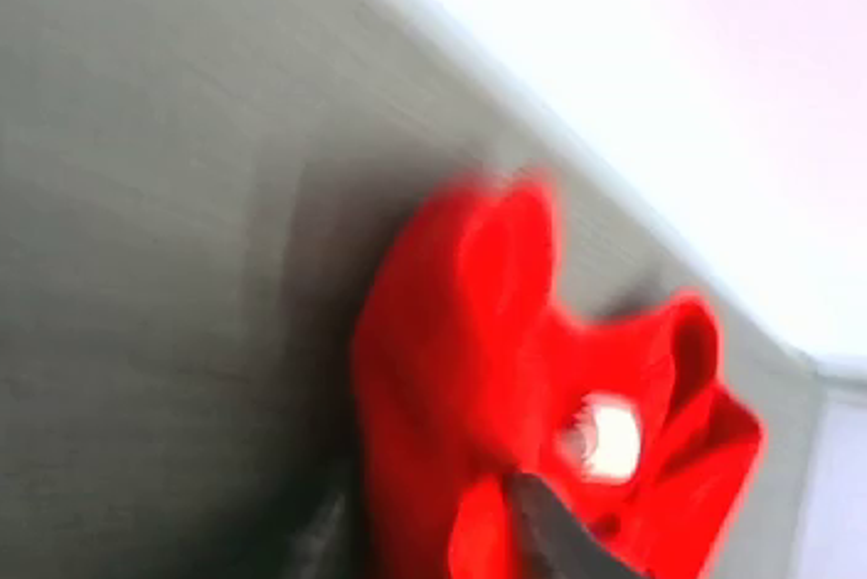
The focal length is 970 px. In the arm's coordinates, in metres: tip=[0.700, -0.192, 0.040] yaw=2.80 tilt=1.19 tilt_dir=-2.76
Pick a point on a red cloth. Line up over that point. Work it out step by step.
Red cloth: at (454, 380)
Going straight down, the gripper lands at: (359, 465)
Gap right in the image ≈ -0.006 m (as if seen from straight overhead; perspective puts the point's pixel right of the landing spot)
Gap up in the image ≈ 0.018 m
Image right, in the arm's axes = (cos(yaw), sin(yaw)) = (cos(2.80), sin(2.80)) = (-0.942, 0.335)
Image up, in the arm's axes = (-sin(yaw), cos(yaw)) = (-0.335, -0.942)
Move = gap right · image right + gap up · image up = -0.006 · (-0.942, 0.335) + 0.018 · (-0.335, -0.942) = (0.000, -0.019) m
New position = tip + move = (0.700, -0.192) + (0.000, -0.019) = (0.700, -0.211) m
Distance to move = √(0.000² + (-0.019)²) = 0.019 m
Lined up already (within 0.02 m)? 0.019 < 0.02, so yes
